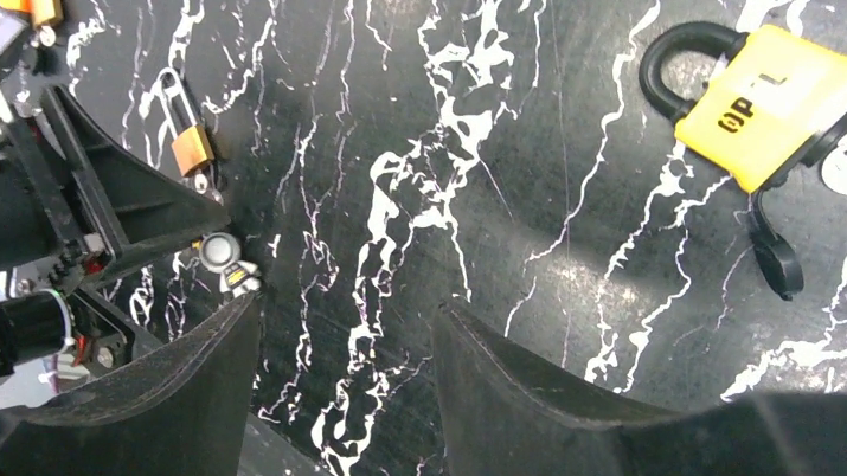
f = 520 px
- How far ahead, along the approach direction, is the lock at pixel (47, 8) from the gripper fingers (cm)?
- 34.1 cm
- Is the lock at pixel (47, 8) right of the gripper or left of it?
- left
